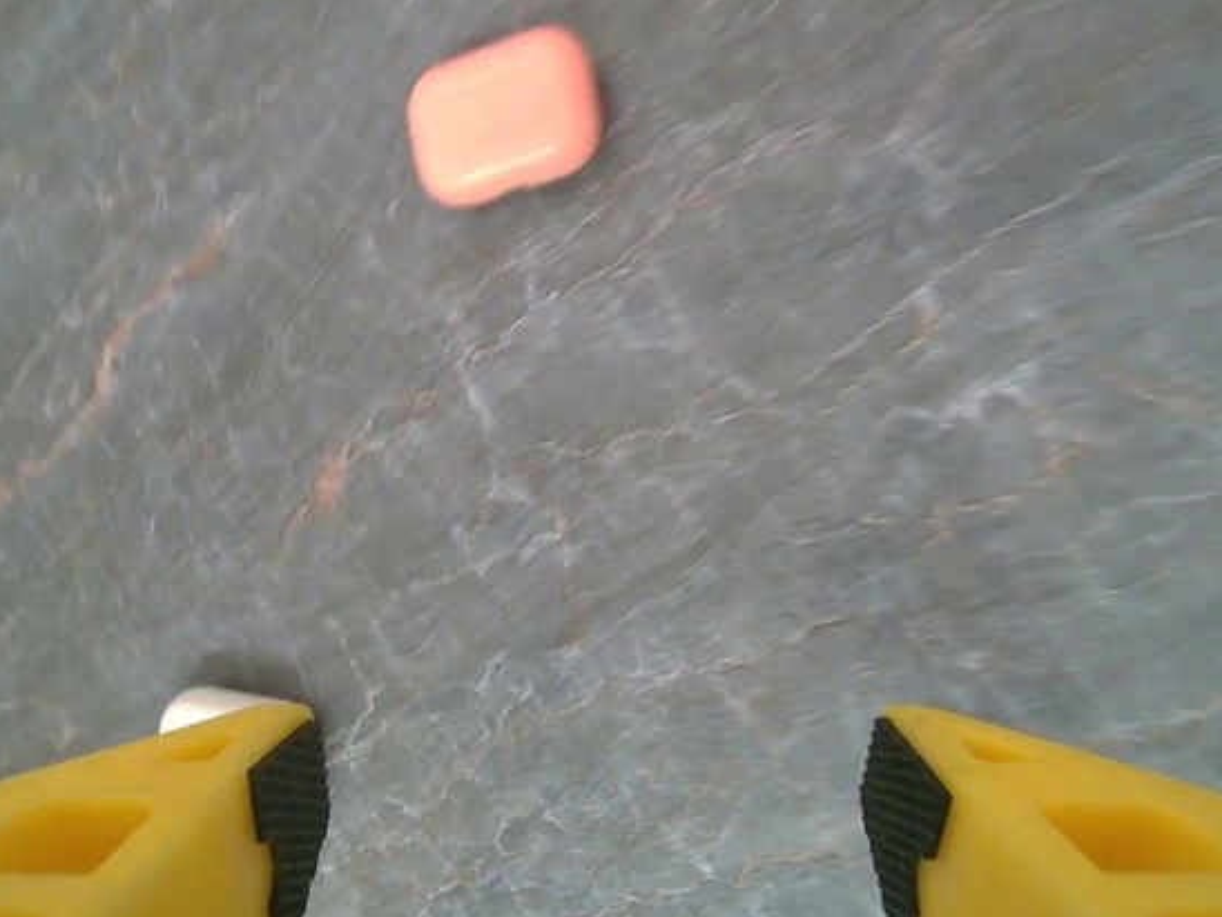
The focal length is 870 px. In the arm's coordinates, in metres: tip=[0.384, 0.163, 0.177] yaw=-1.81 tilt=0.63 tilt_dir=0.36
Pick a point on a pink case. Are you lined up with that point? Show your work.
Pink case: pixel (507, 117)
Where the gripper would land, going straight down: (811, 576)
Offset right in the picture ≈ -0.083 m
Offset up in the picture ≈ 0.133 m
Picture right, in the arm's axes = (cos(yaw), sin(yaw)) = (cos(-1.81), sin(-1.81)) = (-0.237, -0.972)
Picture up, in the arm's axes = (-sin(yaw), cos(yaw)) = (0.972, -0.237)
Move = offset right · picture right + offset up · picture up = -0.083 · (-0.237, -0.972) + 0.133 · (0.972, -0.237) = (0.149, 0.049) m
Goal = tip + move = (0.384, 0.163) + (0.149, 0.049) = (0.533, 0.212) m
Length of the move = √(0.149² + 0.049²) = 0.157 m
Lined up (within 0.02 m)? 0.157 ≥ 0.02, so no
